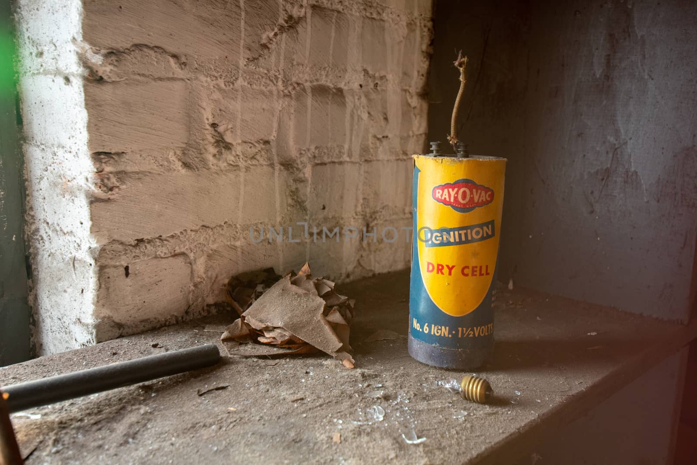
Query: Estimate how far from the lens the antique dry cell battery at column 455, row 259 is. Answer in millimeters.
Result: 533 millimeters.
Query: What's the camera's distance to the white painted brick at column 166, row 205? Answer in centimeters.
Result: 58.8 centimeters.
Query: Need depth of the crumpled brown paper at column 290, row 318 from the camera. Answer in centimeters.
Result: 57.1 centimeters.
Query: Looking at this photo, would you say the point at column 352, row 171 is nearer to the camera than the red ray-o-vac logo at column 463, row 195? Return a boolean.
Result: False
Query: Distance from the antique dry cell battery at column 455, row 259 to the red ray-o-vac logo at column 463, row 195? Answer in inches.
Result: 1.9 inches.
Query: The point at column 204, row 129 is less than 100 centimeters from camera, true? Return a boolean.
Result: True
